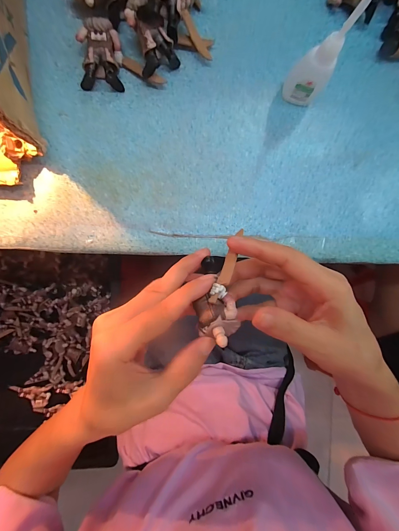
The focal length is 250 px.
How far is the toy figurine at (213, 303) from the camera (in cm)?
17.1
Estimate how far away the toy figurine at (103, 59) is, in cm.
22.6
